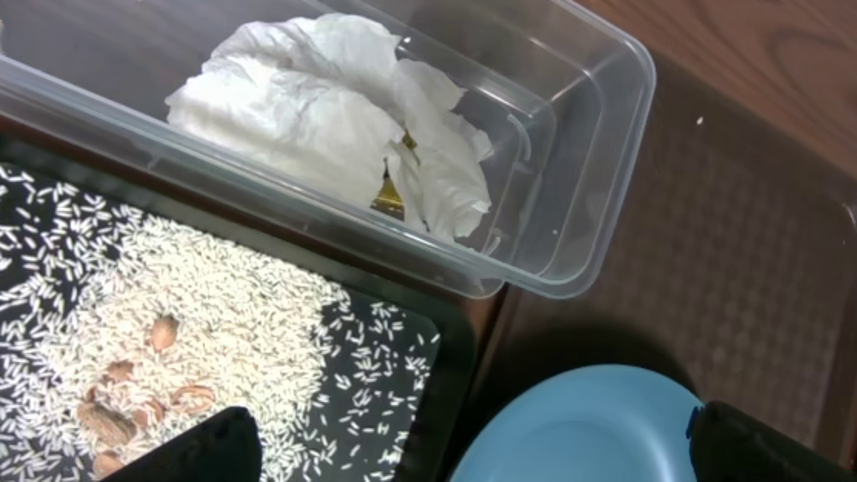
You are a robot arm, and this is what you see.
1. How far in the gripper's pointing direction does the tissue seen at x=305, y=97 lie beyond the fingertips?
Close to 158 mm.
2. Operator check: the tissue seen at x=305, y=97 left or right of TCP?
Left, I think.
